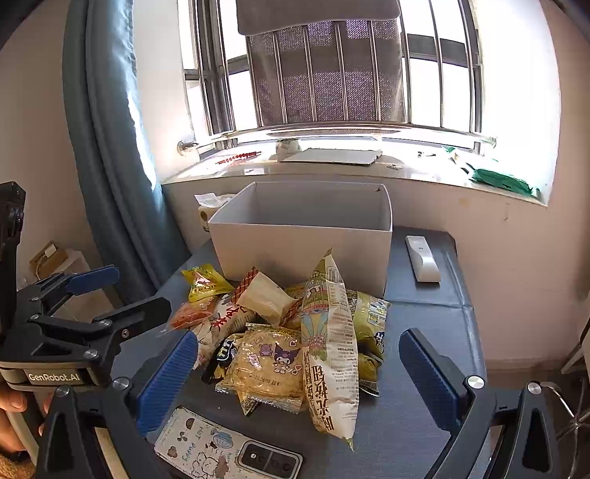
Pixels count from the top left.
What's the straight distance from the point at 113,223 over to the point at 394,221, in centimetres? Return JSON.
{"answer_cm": 84.4}
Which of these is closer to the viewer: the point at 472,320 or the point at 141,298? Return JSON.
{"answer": "point at 472,320"}
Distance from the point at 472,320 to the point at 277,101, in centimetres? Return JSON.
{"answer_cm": 101.1}
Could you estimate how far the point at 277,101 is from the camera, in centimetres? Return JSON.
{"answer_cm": 91.9}
